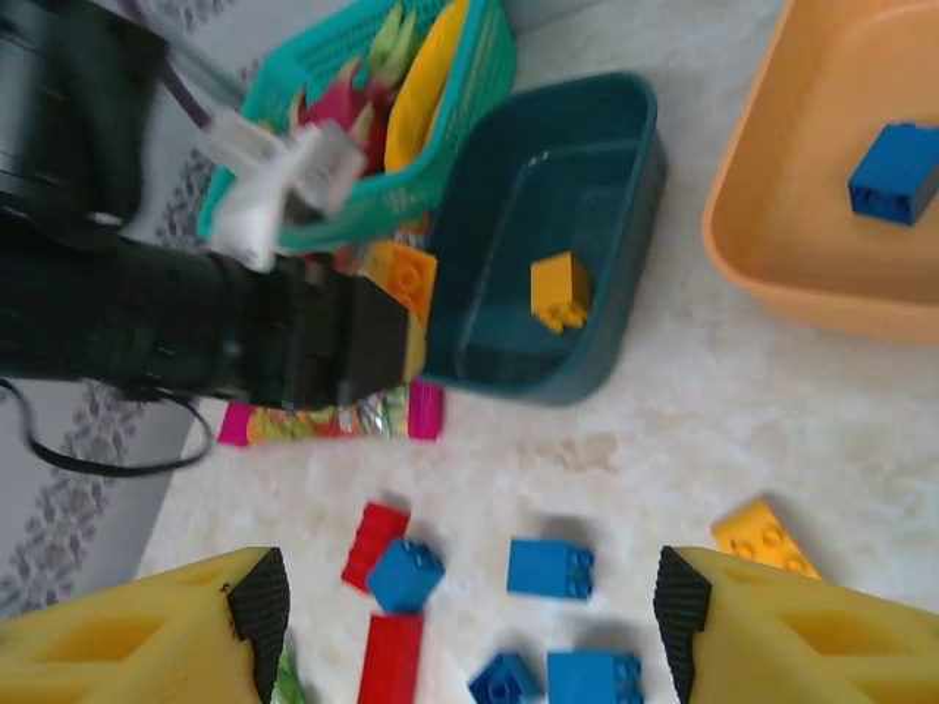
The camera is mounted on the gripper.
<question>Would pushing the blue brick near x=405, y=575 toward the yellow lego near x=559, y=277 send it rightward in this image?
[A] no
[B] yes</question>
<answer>B</answer>
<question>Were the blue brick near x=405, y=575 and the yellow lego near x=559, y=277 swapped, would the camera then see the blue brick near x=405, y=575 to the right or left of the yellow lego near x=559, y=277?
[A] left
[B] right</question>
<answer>B</answer>
